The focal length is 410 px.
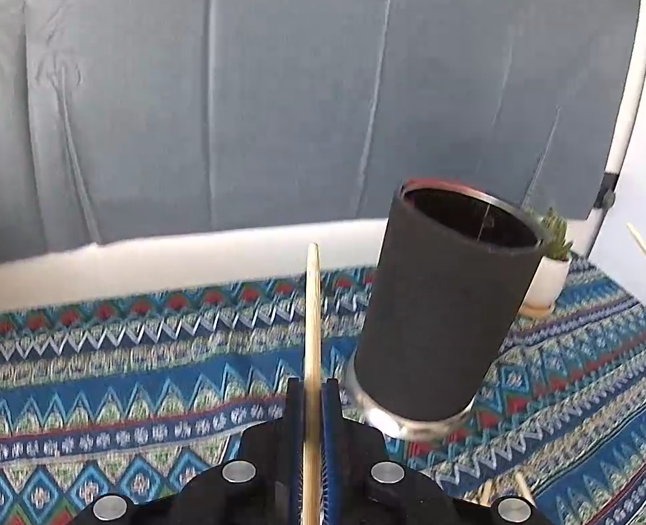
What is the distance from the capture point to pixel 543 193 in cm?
68.9

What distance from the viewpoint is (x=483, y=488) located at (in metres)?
0.25

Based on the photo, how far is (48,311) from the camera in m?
0.34

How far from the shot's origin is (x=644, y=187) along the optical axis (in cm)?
69.7

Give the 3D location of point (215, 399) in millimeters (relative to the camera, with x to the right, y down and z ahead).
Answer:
(-82, 104, 296)

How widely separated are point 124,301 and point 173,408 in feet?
0.48

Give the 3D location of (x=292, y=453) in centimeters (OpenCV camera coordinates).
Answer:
(-0.7, 4.3, 8.7)

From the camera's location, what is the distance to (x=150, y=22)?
342 millimetres

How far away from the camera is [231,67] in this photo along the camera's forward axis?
1.313ft

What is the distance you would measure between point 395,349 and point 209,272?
0.32m

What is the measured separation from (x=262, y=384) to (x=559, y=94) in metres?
0.65

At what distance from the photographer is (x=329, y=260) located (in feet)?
1.92

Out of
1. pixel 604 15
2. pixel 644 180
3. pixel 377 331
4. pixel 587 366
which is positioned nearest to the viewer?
pixel 377 331

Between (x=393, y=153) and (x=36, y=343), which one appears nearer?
(x=36, y=343)

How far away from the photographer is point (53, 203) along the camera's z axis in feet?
1.31

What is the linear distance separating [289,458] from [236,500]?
0.71 inches

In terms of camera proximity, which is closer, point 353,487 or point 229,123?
point 353,487

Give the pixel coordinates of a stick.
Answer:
(312, 336)
